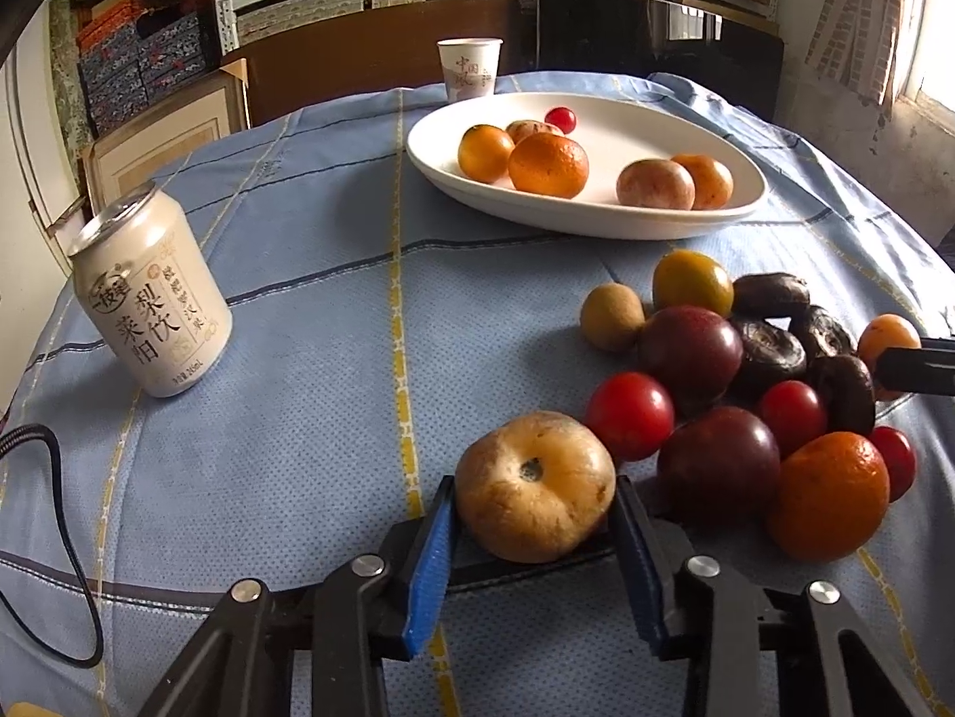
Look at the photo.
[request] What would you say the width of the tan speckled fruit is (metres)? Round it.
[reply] 0.04 metres
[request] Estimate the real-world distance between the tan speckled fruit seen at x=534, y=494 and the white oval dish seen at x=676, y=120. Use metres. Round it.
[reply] 0.37 metres
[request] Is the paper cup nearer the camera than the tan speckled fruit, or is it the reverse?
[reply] the tan speckled fruit
